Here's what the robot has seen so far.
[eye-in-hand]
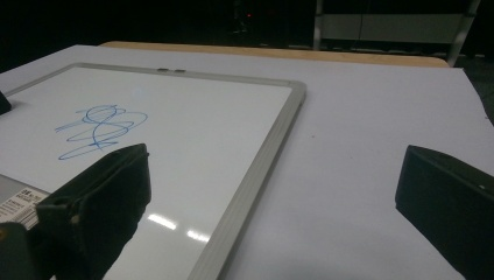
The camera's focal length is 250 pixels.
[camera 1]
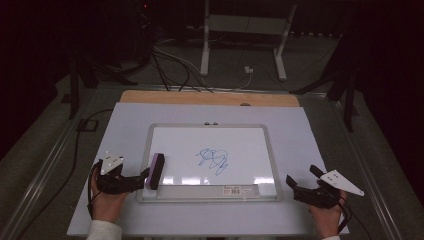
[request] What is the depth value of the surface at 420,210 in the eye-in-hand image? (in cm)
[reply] about 8.0 centimetres
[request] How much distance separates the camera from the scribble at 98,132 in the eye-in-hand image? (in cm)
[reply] about 28.8 centimetres
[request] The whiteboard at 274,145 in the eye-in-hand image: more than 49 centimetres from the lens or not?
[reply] no
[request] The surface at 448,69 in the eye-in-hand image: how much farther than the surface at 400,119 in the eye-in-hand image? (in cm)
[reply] about 8.1 centimetres
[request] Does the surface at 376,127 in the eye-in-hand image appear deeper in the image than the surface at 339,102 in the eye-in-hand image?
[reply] no
